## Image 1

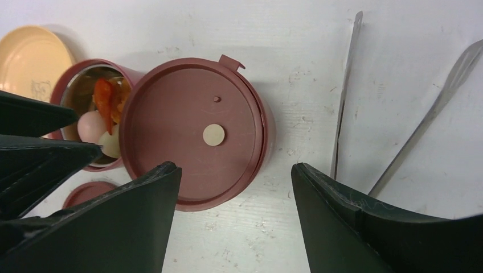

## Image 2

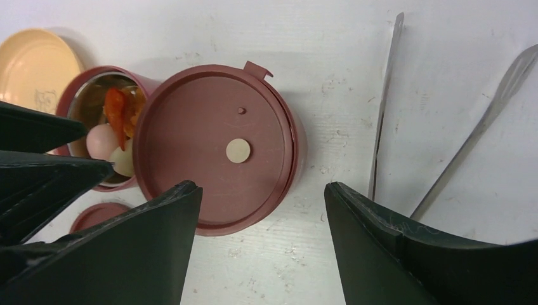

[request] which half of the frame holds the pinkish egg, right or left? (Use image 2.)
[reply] left
